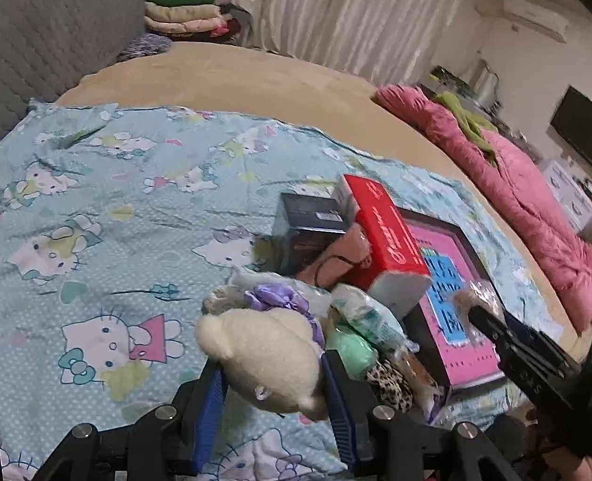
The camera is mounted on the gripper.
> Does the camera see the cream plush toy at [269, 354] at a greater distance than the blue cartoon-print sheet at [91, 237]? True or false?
false
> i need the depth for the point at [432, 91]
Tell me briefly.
Relative to the camera, the point at [432, 91] sits at a depth of 263.1 centimetres.
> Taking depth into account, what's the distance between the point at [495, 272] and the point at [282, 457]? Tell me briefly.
Measured point to point, the point at [495, 272] and the point at [282, 457] are 56.7 centimetres apart.
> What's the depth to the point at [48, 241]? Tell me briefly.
Looking through the camera, the point at [48, 241] is about 24.4 centimetres away.
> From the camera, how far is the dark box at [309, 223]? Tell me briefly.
The z-distance from the camera to the dark box at [309, 223] is 31.6 centimetres.
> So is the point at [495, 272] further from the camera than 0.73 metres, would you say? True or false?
false
